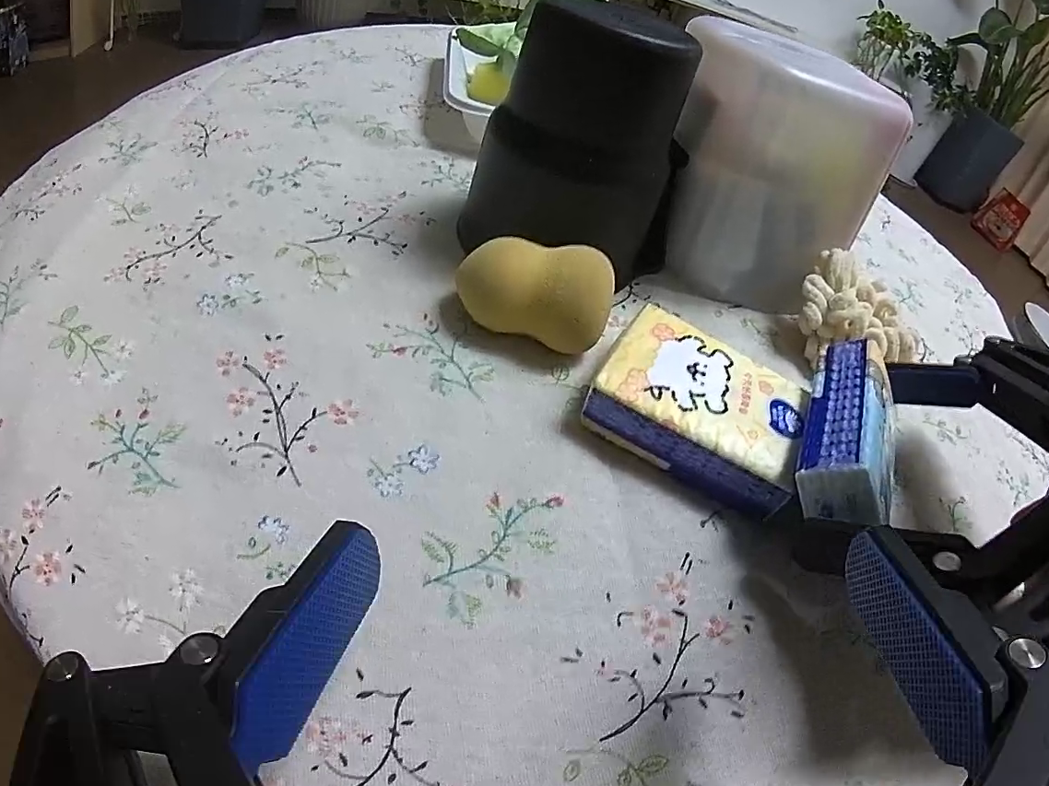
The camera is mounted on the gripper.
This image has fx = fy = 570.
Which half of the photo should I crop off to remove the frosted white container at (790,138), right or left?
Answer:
right
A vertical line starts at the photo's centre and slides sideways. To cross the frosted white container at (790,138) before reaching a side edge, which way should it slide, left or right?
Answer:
right
